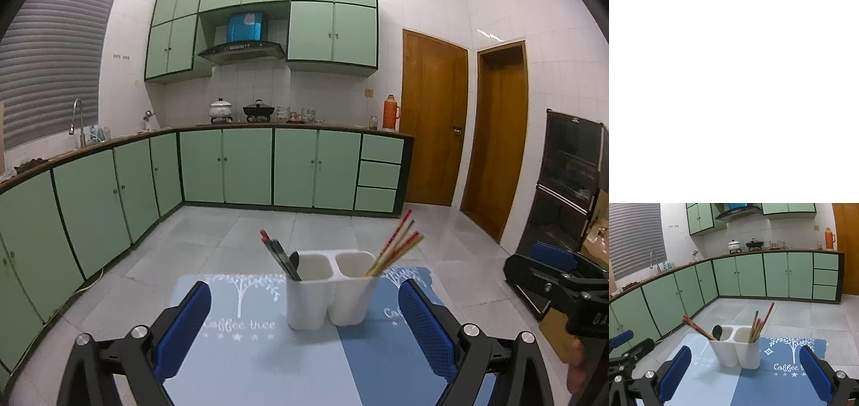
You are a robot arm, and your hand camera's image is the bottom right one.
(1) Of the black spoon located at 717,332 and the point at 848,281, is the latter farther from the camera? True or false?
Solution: true
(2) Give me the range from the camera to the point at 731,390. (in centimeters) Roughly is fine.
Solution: 32 centimeters
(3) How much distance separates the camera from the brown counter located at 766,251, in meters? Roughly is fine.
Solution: 1.75 meters
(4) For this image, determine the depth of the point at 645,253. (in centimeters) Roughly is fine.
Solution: 162 centimeters
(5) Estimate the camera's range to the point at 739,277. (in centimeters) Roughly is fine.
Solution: 215 centimeters
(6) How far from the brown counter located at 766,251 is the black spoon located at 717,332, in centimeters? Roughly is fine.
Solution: 167 centimeters
